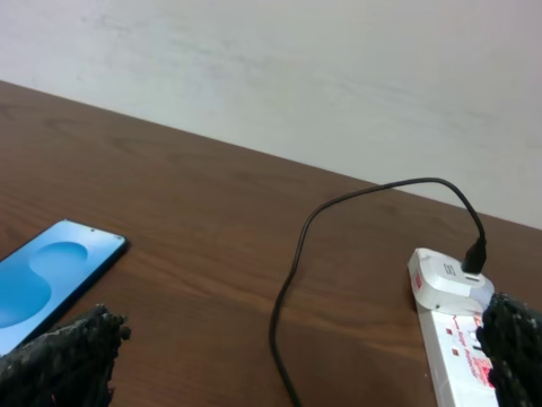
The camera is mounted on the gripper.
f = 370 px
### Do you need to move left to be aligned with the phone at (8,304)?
Yes

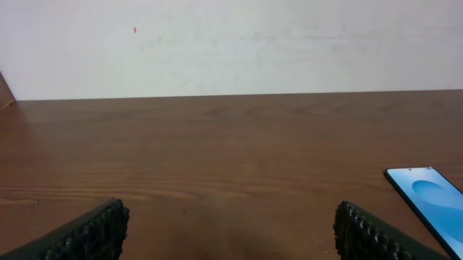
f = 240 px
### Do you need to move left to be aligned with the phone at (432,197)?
No

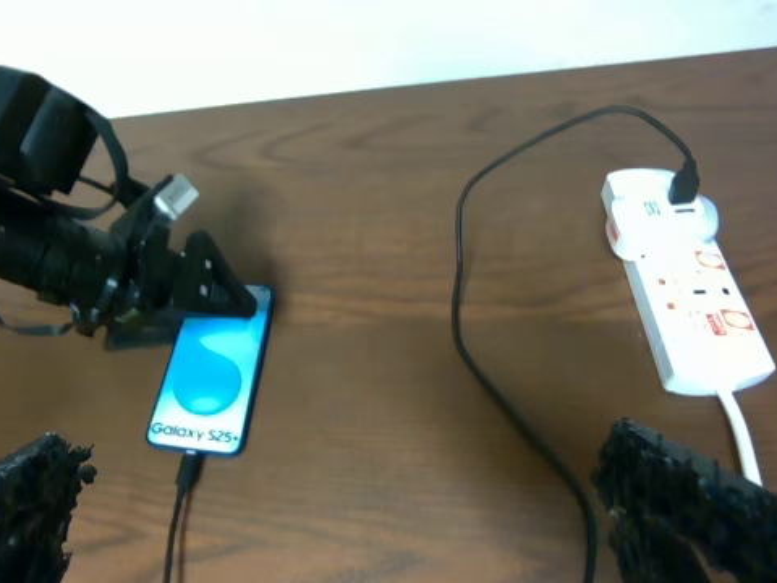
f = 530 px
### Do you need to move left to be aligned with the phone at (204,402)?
Yes

